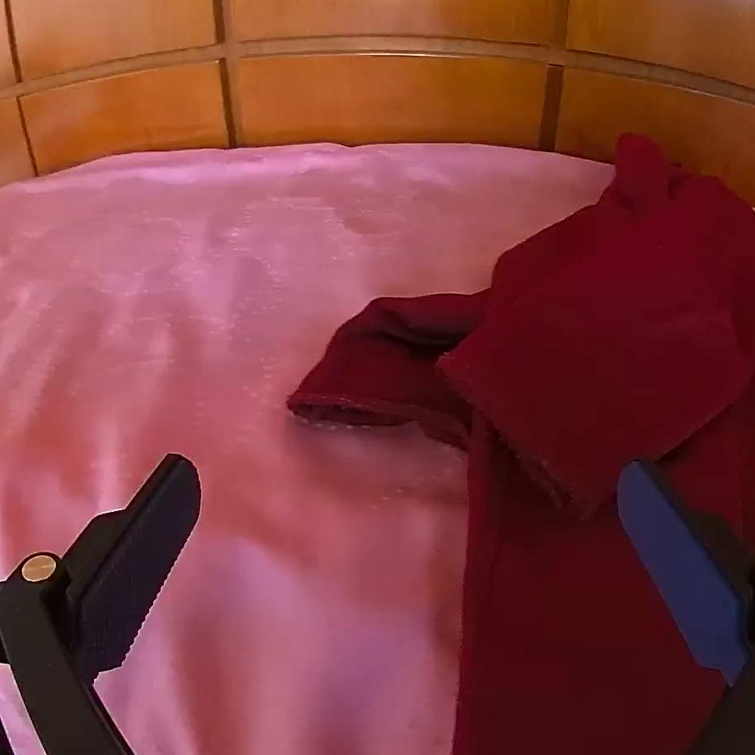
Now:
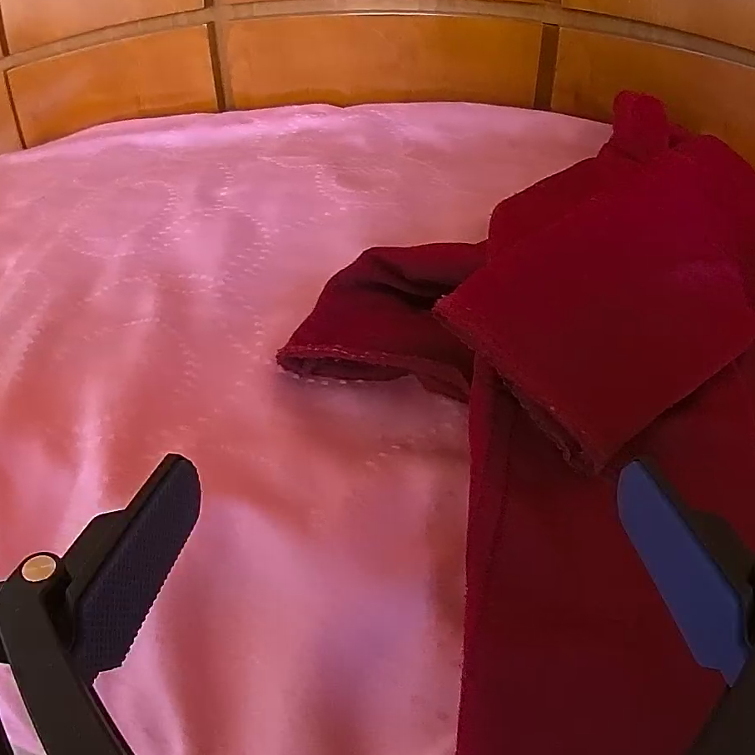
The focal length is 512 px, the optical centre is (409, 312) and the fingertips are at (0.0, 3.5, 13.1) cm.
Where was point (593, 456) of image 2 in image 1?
[583, 505]
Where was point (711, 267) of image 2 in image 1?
[704, 317]
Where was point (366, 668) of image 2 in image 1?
[367, 695]
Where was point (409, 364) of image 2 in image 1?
[412, 412]
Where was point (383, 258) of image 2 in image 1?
[389, 308]
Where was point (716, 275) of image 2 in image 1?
[708, 324]
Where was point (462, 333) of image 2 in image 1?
[462, 389]
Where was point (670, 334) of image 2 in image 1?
[662, 387]
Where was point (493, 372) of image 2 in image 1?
[490, 426]
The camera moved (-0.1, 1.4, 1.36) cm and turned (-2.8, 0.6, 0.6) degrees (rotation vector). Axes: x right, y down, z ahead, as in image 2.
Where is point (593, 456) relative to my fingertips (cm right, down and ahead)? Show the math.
In image 1: (583, 505)
Lens distortion: too large to triangulate
Estimated depth ≈ 17.2 cm
Right of the camera ≈ 6.7 cm
Down from the camera ≈ 5.2 cm
Offset = (right, down, depth) - fingertips = (6.7, 5.2, 17.2) - (0.0, 3.5, 13.1) = (6.7, 1.7, 4.1) cm
Between the fingers? no
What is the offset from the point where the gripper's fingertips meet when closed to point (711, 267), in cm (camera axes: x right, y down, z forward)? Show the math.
In image 1: (704, 317)
Lens distortion: too large to triangulate
Estimated depth ≈ 23.8 cm
Right of the camera ≈ 16.1 cm
Down from the camera ≈ -2.4 cm
Offset = (right, down, depth) - fingertips = (16.1, -2.4, 23.8) - (0.0, 3.5, 13.1) = (16.1, -5.9, 10.7) cm
Between the fingers? no
